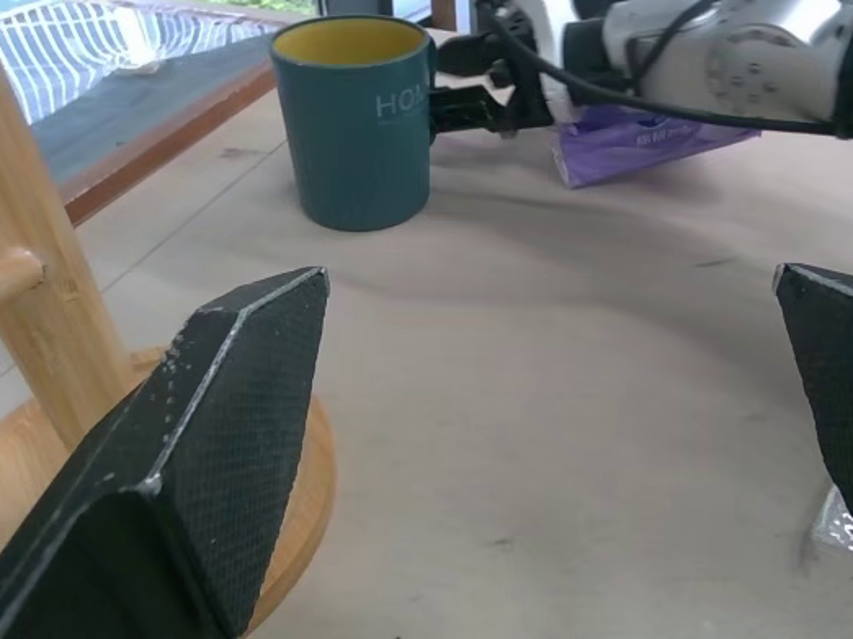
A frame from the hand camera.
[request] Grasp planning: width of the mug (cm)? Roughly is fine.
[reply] approx. 7 cm
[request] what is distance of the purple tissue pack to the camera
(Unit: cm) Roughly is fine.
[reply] approx. 37 cm
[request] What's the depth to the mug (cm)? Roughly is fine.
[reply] approx. 30 cm
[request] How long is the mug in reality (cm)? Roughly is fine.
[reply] approx. 12 cm
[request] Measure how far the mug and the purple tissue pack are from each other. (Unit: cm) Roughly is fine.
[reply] approx. 17 cm
